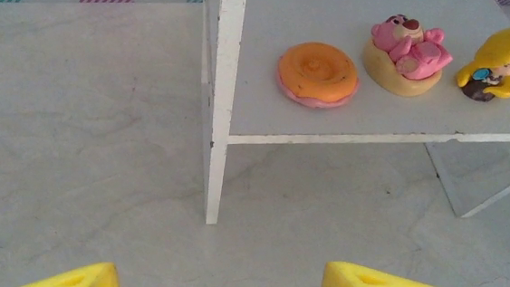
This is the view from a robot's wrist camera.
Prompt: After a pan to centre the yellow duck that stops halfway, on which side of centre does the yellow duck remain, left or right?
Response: right

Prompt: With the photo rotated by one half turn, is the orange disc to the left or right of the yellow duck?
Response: right

